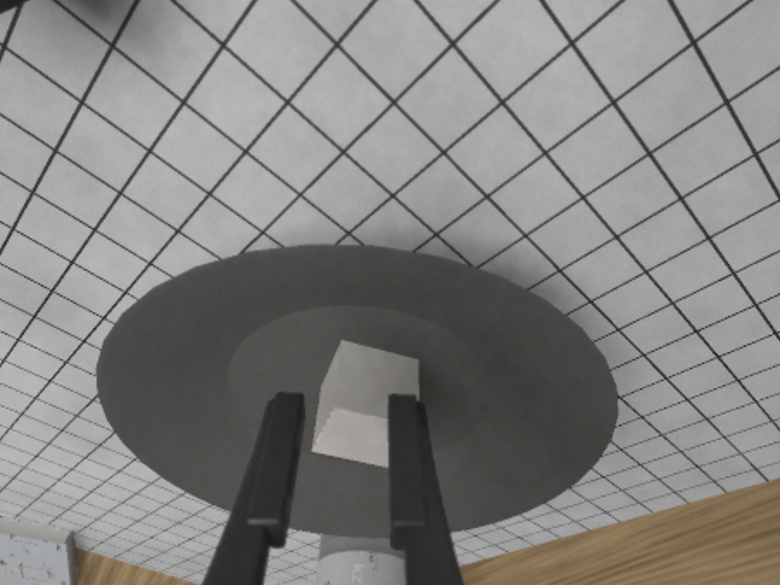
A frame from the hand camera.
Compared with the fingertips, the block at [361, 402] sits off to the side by 0.1 inches right.
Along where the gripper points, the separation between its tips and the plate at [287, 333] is 2.0 inches.
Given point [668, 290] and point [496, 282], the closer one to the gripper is point [496, 282].
